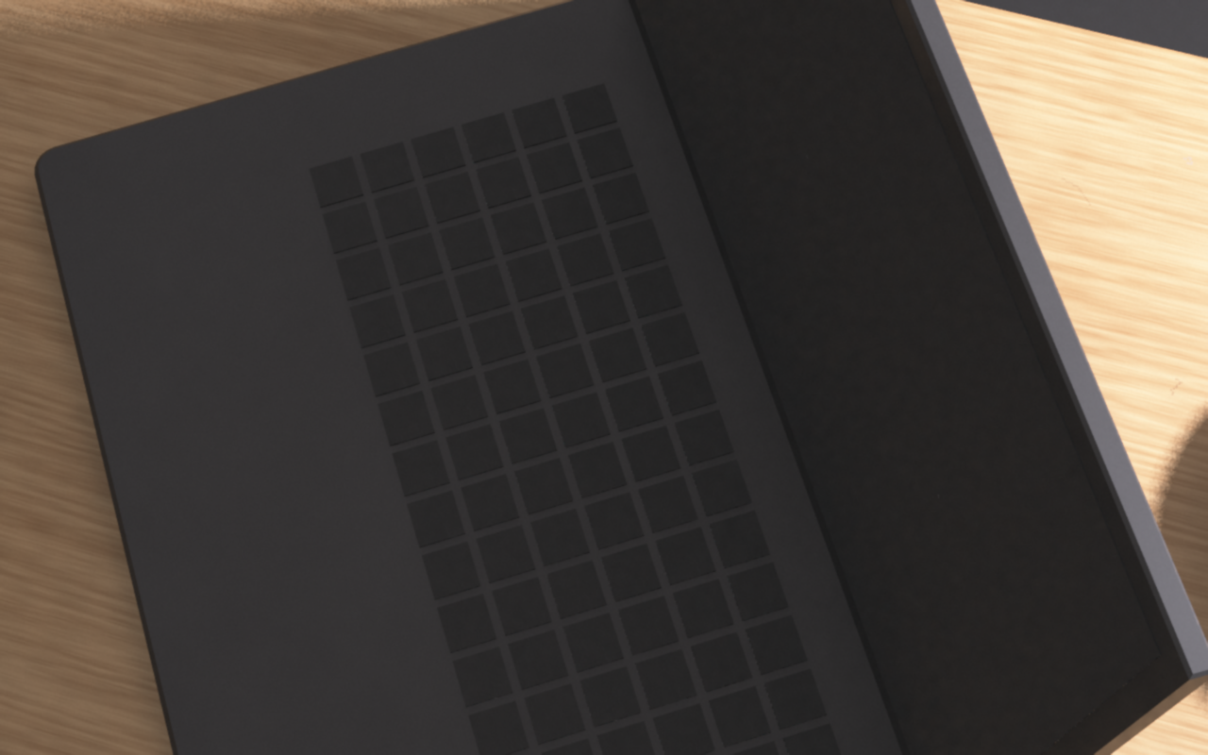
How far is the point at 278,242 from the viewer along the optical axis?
0.793 meters

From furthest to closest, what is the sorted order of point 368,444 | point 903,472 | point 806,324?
point 368,444 → point 806,324 → point 903,472

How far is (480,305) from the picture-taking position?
2.560 ft

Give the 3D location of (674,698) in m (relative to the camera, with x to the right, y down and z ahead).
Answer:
(0.023, 0.105, 0.727)

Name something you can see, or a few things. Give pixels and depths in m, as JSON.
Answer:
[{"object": "laptop", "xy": [611, 404], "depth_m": 0.765}]

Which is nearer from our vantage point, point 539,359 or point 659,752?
point 659,752

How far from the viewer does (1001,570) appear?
0.607 meters

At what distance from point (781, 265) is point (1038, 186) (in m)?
0.131

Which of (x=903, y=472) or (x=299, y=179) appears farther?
(x=299, y=179)

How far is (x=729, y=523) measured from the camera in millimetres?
748

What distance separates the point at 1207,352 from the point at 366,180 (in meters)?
0.303

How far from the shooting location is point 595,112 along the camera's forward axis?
2.647 feet

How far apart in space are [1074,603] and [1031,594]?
0.025m

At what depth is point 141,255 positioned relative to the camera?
0.793 m

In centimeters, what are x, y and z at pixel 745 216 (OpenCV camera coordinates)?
(4.7, -5.4, 74.9)

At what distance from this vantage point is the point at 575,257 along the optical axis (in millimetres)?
786

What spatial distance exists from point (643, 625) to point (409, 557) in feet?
0.269

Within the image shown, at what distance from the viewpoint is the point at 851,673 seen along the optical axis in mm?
729
